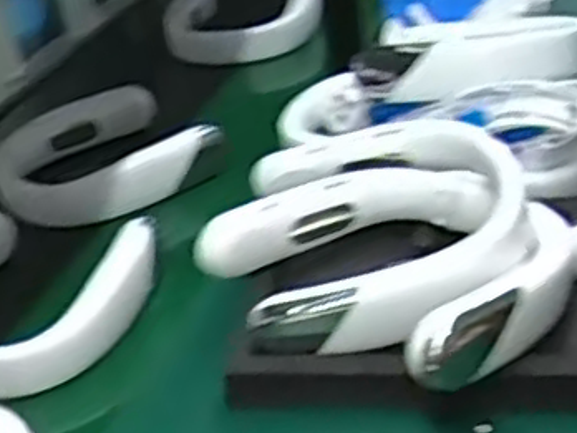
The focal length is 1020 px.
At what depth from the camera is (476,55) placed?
1031 millimetres

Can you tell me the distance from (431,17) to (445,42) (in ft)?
0.472

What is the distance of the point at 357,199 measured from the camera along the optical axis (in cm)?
78.6

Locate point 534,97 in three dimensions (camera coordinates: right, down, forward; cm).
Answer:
(20.8, -10.1, 87.5)

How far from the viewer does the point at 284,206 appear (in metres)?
0.754

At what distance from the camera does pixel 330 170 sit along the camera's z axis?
806mm

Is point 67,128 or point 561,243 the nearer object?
point 561,243

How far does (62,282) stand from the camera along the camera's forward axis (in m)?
0.823

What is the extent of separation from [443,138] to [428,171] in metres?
0.028

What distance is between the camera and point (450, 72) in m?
1.059

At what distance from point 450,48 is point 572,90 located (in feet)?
0.673

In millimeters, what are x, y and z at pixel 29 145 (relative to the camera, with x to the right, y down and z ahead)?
(-268, -74, 1042)

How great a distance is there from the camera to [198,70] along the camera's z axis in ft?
4.409

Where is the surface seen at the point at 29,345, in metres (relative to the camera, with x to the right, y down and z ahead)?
(-0.190, 0.095, 0.738)

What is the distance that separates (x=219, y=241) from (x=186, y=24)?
690 millimetres

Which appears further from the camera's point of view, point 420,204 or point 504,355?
point 420,204

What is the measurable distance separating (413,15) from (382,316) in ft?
2.065

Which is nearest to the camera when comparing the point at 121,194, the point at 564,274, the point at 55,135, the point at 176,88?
the point at 564,274

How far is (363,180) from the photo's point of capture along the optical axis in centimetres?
78.0

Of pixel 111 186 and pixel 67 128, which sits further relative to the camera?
pixel 67 128

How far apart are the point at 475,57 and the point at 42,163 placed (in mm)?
457

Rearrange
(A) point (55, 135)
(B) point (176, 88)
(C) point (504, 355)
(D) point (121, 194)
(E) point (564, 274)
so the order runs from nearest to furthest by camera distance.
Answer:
(C) point (504, 355) < (E) point (564, 274) < (D) point (121, 194) < (A) point (55, 135) < (B) point (176, 88)

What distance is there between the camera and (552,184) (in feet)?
2.694
